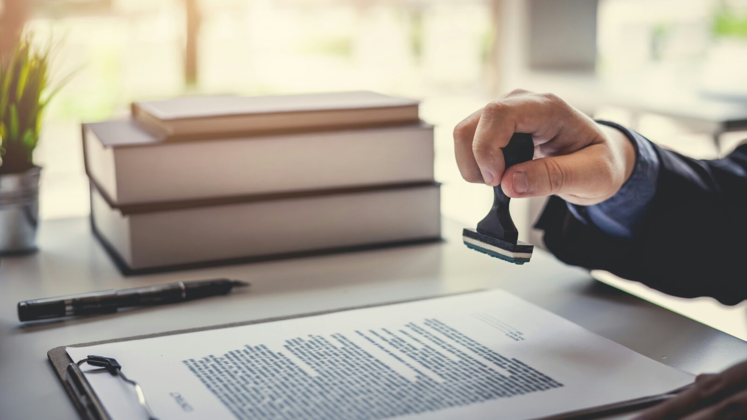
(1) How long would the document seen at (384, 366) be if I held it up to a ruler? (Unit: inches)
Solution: 11.8 inches.
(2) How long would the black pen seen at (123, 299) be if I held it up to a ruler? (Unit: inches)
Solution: 5.3 inches.
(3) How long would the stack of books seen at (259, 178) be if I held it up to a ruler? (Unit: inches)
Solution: 9.0 inches.
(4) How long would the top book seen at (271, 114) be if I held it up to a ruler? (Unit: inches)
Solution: 7.5 inches.
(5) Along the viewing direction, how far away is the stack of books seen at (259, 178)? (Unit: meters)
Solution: 0.724 meters.
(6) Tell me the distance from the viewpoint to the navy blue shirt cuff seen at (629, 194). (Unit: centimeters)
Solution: 67.6 centimeters.
